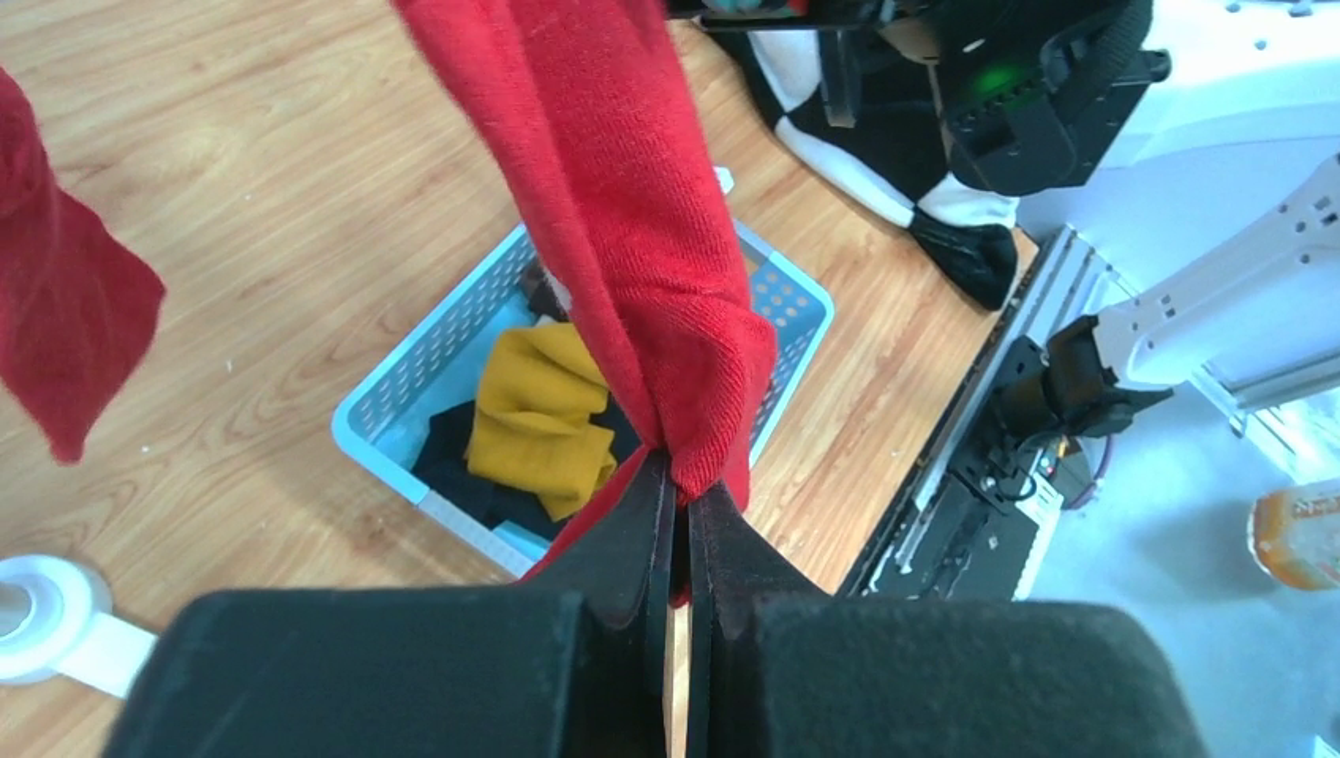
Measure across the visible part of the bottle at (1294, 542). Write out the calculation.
Physical size: about 10.1 cm
Edge pixels: (1294, 487), (1294, 586)
Size in the image = 586 - 487 = 99 px
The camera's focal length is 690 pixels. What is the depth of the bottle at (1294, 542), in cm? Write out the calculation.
Distance = focal length * physical size / size in the image = 690 * 10.1 / 99 = 70.4 cm
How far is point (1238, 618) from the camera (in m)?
0.671
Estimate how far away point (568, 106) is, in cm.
10.9
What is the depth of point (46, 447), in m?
0.371
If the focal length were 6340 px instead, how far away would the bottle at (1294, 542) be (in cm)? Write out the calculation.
Distance = focal length * physical size / size in the image = 6340 * 10.1 / 99 = 646.8 cm
